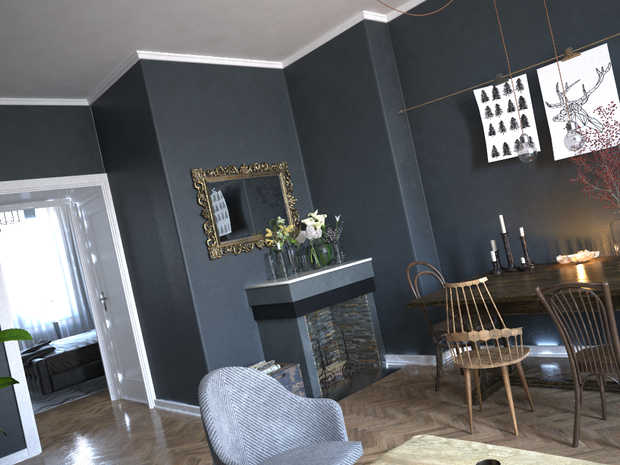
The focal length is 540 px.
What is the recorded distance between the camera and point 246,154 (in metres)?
4.85

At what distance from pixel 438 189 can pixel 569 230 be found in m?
1.12

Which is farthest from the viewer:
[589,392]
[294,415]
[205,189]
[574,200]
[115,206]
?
[115,206]

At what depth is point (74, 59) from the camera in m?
4.16

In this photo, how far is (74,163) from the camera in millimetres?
4963

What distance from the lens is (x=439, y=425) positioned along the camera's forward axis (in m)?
3.20

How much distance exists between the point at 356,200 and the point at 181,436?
2.45 metres

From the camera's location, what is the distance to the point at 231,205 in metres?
4.64

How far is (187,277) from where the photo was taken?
4302 mm

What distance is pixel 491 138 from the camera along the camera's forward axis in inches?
159

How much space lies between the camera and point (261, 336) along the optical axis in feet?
15.3

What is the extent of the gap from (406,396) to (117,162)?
323 cm

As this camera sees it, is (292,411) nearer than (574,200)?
Yes

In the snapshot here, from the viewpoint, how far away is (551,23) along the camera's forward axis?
369 centimetres

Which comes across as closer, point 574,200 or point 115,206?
point 574,200

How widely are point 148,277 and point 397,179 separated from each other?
235cm

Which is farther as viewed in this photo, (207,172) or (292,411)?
(207,172)

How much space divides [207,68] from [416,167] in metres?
2.02

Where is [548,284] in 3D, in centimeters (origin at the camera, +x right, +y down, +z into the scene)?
(133, 24, 299)

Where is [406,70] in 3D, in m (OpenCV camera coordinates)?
(0.83, -1.46, 4.60)

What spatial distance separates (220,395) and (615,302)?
203 centimetres

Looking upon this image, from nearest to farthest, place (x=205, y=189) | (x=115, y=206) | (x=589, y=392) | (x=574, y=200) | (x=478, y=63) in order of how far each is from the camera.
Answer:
(x=589, y=392) → (x=574, y=200) → (x=478, y=63) → (x=205, y=189) → (x=115, y=206)

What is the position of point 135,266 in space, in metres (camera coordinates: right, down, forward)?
(-1.62, 0.23, 4.98)
